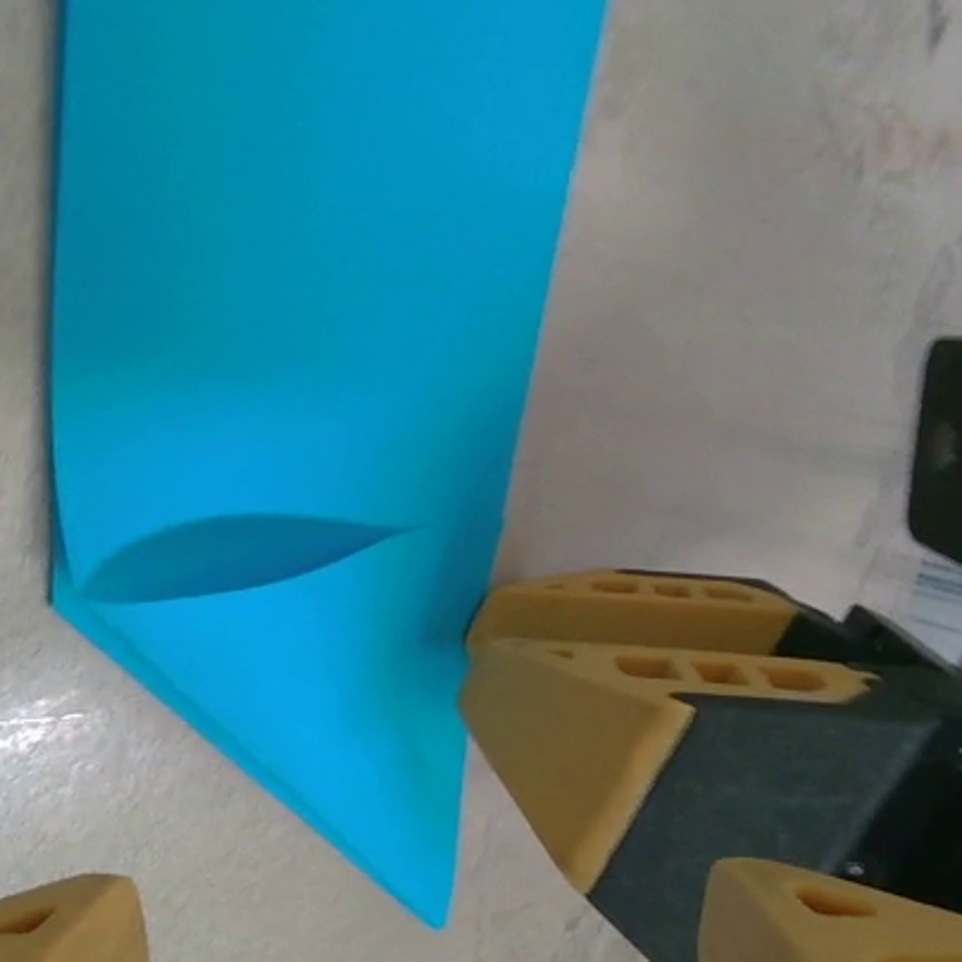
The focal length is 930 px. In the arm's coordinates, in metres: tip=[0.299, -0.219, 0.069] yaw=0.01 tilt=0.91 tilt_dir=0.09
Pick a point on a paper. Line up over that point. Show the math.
Paper: pixel (313, 191)
Spot straight below the gripper: (100, 727)
Gap right in the picture: about 0.042 m
Gap up in the picture: about 0.067 m
Picture right, in the arm's axes = (cos(yaw), sin(yaw)) = (cos(0.01), sin(0.01)) = (1.000, 0.010)
Picture up, in the arm's axes = (-sin(yaw), cos(yaw)) = (-0.010, 1.000)
Move = gap right * picture right + gap up * picture up = 0.042 * (1.000, 0.010) + 0.067 * (-0.010, 1.000) = (0.041, 0.067) m
Goal = tip + move = (0.299, -0.219) + (0.041, 0.067) = (0.340, -0.152) m
Distance to move = sqrt(0.041^2 + 0.067^2) = 0.079 m
Already lined up (within 0.02 m)? 0.079 >= 0.02, so no
